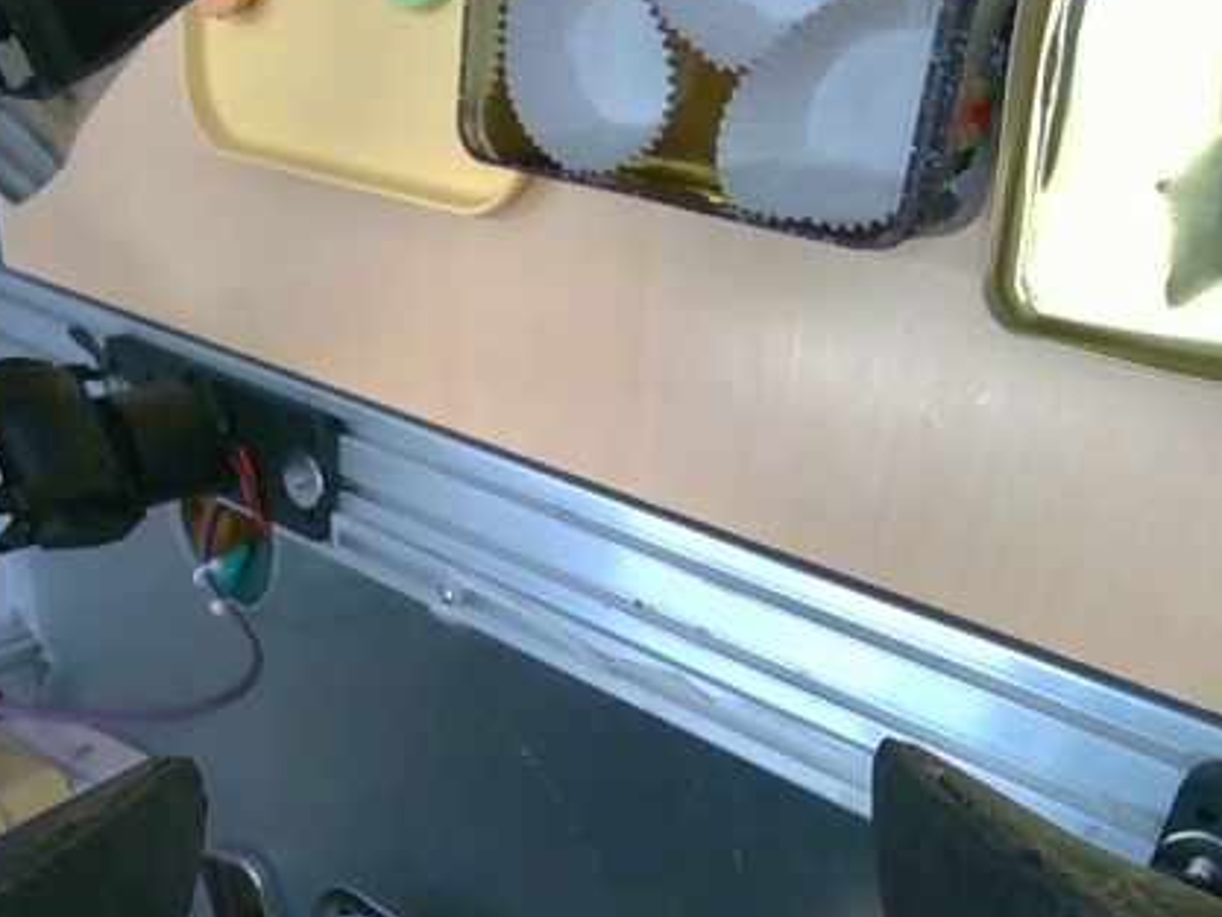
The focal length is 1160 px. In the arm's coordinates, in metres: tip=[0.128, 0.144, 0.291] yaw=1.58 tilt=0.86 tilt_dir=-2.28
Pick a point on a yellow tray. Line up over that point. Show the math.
Yellow tray: pixel (329, 86)
Spot straight below the gripper: (1157, 440)
Error right in the image ≈ -0.352 m
Error up in the image ≈ 0.116 m
Image right, in the arm's axes = (cos(yaw), sin(yaw)) = (cos(1.58), sin(1.58)) = (-0.009, 1.000)
Image up, in the arm's axes = (-sin(yaw), cos(yaw)) = (-1.000, -0.009)
Move = error right * image right + error up * image up = -0.352 * (-0.009, 1.000) + 0.116 * (-1.000, -0.009) = (-0.113, -0.353) m
Target = tip + move = (0.128, 0.144) + (-0.113, -0.353) = (0.015, -0.209) m
Length of the move = sqrt((-0.113)^2 + (-0.353)^2) = 0.371 m
Lined up before moving (within 0.02 m)? 0.371 >= 0.02, so no
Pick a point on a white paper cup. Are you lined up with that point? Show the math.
White paper cup: pixel (584, 42)
Spot straight below the gripper: (1157, 440)
Error right in the image ≈ -0.198 m
Error up in the image ≈ 0.120 m
Image right, in the arm's axes = (cos(yaw), sin(yaw)) = (cos(1.58), sin(1.58)) = (-0.009, 1.000)
Image up, in the arm's axes = (-sin(yaw), cos(yaw)) = (-1.000, -0.009)
Move = error right * image right + error up * image up = -0.198 * (-0.009, 1.000) + 0.120 * (-1.000, -0.009) = (-0.118, -0.199) m
Target = tip + move = (0.128, 0.144) + (-0.118, -0.199) = (0.010, -0.055) m
Length of the move = sqrt((-0.118)^2 + (-0.199)^2) = 0.231 m
Lined up (within 0.02 m)? 0.231 >= 0.02, so no
